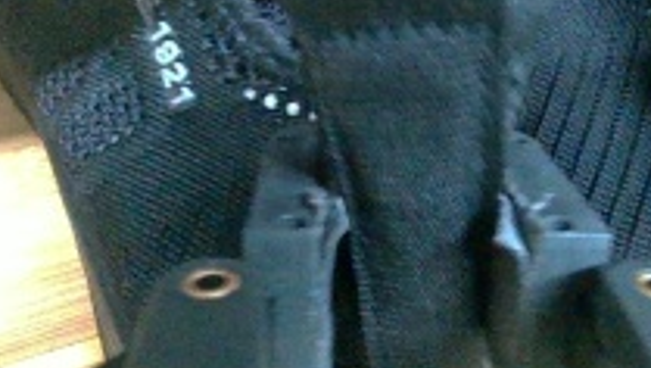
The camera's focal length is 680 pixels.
Please compute the straight-line distance between the point at [471, 45] and the point at [565, 141]. In mm, please. Return JSON. -> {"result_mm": 55}
Need depth of the point at [565, 141] from the camera. In mm, please. Return JSON. -> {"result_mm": 122}
Who's farther from the camera here, the point at [73, 120] or the point at [471, 45]? Return JSON. -> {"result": "point at [73, 120]"}
Say how far the point at [562, 182] is from the point at [490, 1]. In mm, please. Return JSON. -> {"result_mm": 27}
Which of these is closer to the viewer: the point at [562, 182] or the point at [17, 38]? Return JSON. -> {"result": "point at [562, 182]"}
I'm checking: the point at [490, 1] further than 200 millimeters from the camera? Return JSON. -> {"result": false}
how far between the point at [577, 319] and the point at [17, 38]
In mm, please. Return JSON. -> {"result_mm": 135}
